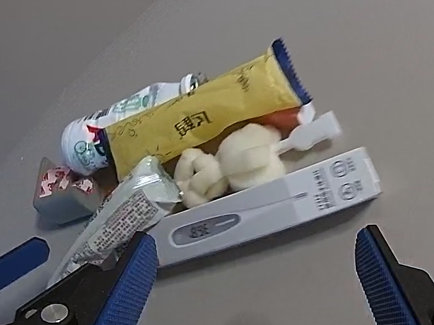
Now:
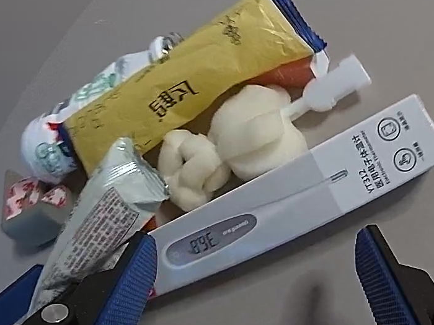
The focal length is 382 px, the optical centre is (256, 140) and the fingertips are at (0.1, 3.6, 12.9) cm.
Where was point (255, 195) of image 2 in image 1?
[241, 201]
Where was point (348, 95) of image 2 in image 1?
[322, 141]
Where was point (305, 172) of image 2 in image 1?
[278, 190]
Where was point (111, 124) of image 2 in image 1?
[144, 136]
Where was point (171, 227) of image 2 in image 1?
[178, 217]
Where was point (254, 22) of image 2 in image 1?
[260, 76]
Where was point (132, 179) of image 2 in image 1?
[156, 185]
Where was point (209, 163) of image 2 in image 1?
[212, 176]
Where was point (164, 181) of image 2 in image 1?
[178, 186]
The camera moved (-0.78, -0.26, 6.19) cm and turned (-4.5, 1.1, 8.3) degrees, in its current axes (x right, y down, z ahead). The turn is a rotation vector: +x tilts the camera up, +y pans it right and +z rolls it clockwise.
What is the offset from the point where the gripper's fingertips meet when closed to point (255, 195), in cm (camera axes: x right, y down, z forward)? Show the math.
In image 1: (241, 201)
Lens distortion: small
Corrected for the turn = (241, 201) rotated by (4.5, -1.1, -8.3) degrees = (241, 173)
Parallax in y = 173 - 195 = -22 px
Pixels from centre = 173 - 140 = 33 px
Depth = (focal length * move down - pixels from centre * move ahead) / parallax = (382 * (-0.26) - 33 * 6.19) / (-22) = (-99.32 - 204.27) / (-22) = -303.59 / (-22) = 13.8 cm
Right of the camera = (x - centre x) * depth / focal length = (255 - 256) * 13.8 / 382 = 0.0 cm
Down from the camera = (y - centre y) * depth / focal length = (195 - 140) * 13.8 / 382 = 2.0 cm
From the fingertips = (right, down, depth) - fingertips = (0.0, 2.0, 13.8) - (0.1, 3.6, 12.9) = (-0.1, -1.6, 0.9) cm
Would the fingertips close on that exact spot? maybe
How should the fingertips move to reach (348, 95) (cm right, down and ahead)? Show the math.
In image 1: (322, 141)
Lens distortion: small
Corrected for the turn = (322, 141) rotated by (4.5, -1.1, -8.3) degrees = (312, 102)
Parallax in x = 312 - 348 = -36 px
Pixels from centre = 312 - 256 = 56 px
Depth = (focal length * move right - pixels from centre * move ahead) / parallax = (382 * (-0.78) - 56 * 6.19) / (-36) = (-297.96 - 346.64) / (-36) = -644.6 / (-36) = 17.9 cm
Right of the camera = (x - centre x) * depth / focal length = (348 - 256) * 17.9 / 382 = 4.3 cm
Down from the camera = (y - centre y) * depth / focal length = (95 - 140) * 17.9 / 382 = -2.1 cm
From the fingertips = (right, down, depth) - fingertips = (4.3, -2.1, 17.9) - (0.1, 3.6, 12.9) = (4.2, -5.7, 5.0) cm
Would the fingertips close on that exact spot? no
